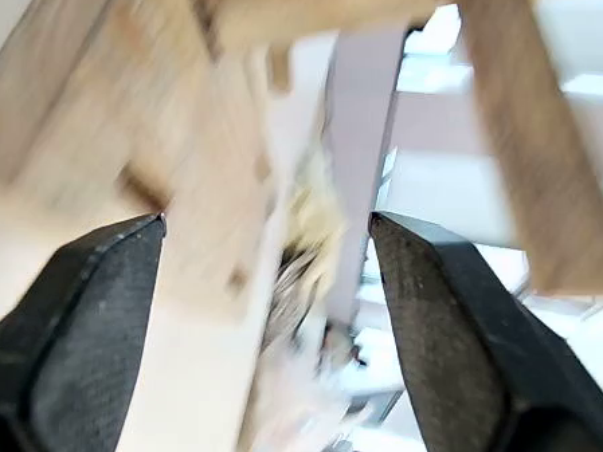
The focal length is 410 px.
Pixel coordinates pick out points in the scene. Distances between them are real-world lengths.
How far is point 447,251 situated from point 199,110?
0.132 m

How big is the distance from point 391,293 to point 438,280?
2.4cm

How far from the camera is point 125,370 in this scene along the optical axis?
0.256ft

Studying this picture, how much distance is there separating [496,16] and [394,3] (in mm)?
35

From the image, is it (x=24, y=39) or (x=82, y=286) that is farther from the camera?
(x=24, y=39)

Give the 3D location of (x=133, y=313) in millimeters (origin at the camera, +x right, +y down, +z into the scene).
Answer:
(-34, 18, 81)

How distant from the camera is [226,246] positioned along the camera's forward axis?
0.234 m

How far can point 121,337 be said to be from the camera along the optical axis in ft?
0.248

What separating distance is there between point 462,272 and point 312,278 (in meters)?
0.531

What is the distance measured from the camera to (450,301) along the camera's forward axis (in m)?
0.066

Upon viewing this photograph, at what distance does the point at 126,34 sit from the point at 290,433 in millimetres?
498

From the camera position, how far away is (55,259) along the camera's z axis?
2.62 inches

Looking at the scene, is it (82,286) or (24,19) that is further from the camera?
(24,19)

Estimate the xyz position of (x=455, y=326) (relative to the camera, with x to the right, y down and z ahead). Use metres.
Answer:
(0.023, 0.015, 0.064)

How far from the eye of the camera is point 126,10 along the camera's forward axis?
116mm

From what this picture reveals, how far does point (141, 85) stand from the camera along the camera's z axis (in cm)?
12.7

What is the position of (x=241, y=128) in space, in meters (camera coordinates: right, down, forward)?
(-0.034, -0.055, 0.224)

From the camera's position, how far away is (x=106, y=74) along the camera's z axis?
0.359ft

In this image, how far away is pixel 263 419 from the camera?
1.617 ft

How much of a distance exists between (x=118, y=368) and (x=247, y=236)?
0.643 ft
